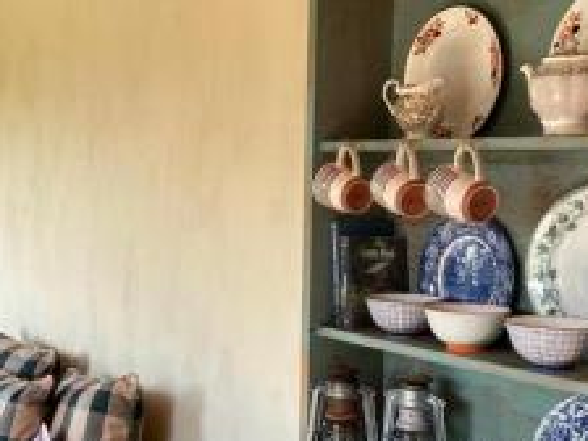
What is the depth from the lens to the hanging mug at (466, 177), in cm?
180.5
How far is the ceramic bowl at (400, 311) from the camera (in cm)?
200.6
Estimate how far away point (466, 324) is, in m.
1.852
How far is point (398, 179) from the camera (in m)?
1.932
